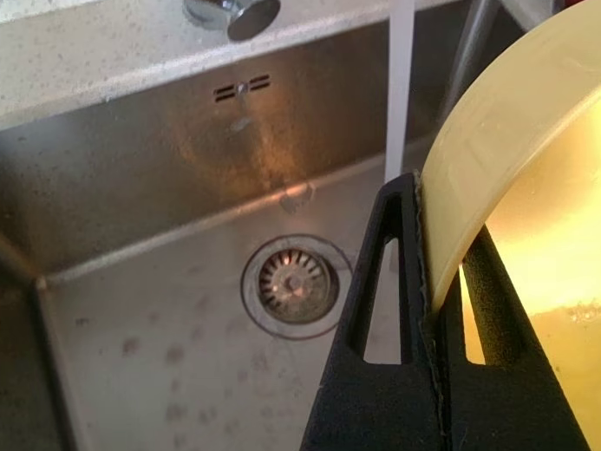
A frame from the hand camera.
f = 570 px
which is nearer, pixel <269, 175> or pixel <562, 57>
pixel <562, 57>
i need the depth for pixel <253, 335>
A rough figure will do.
0.59 meters
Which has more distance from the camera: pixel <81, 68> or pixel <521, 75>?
pixel <81, 68>
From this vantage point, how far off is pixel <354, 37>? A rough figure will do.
0.51 meters
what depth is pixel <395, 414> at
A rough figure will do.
0.08 meters
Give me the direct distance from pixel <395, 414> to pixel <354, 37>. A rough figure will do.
0.47 meters
